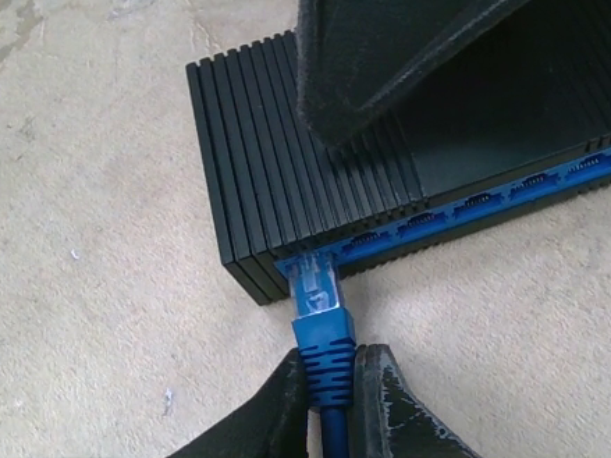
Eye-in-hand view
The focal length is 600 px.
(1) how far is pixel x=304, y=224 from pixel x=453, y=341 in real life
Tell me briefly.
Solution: Estimated: 2 inches.
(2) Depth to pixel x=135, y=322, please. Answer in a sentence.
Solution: The camera is 7 inches from pixel x=135, y=322.
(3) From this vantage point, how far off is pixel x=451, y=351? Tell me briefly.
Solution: Close to 6 inches.
